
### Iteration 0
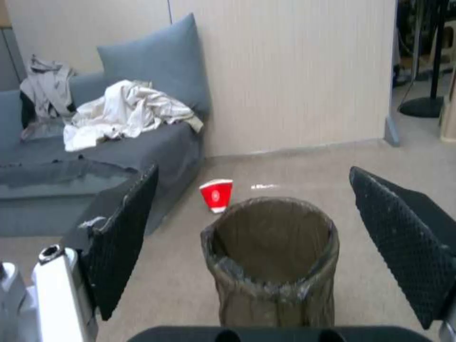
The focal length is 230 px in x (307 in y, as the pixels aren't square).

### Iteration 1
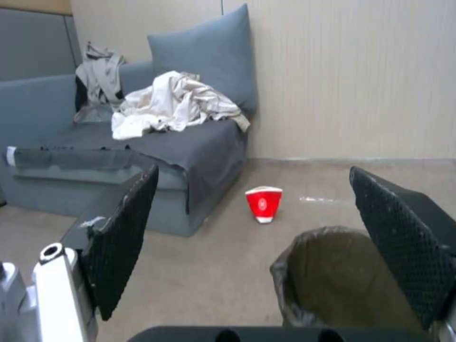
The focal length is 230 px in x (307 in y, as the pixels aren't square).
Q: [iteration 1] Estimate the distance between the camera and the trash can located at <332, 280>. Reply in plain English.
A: The trash can located at <332, 280> sits about 0.46 metres away.
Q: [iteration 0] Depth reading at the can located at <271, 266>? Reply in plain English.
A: Approximately 0.58 metres.
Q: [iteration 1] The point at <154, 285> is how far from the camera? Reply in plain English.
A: Its depth is about 0.76 metres.
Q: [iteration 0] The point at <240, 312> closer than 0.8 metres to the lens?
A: Yes
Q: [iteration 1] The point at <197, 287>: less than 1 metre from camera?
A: Yes
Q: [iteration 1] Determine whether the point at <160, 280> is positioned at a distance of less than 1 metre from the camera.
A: Yes
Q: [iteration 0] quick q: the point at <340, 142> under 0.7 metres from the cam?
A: No
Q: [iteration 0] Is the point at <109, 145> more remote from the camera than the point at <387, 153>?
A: No
